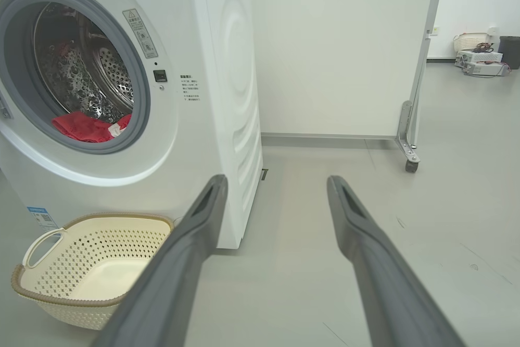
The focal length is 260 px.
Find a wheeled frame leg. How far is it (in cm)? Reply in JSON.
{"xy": [407, 148], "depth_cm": 101.6}
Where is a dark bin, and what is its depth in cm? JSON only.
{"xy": [514, 45], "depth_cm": 199.5}
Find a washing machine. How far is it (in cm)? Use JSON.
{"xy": [72, 50], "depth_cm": 59.8}
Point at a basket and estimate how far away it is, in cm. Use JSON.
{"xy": [78, 281], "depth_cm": 59.7}
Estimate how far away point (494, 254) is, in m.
0.644
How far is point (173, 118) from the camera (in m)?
0.489
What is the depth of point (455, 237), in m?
0.700
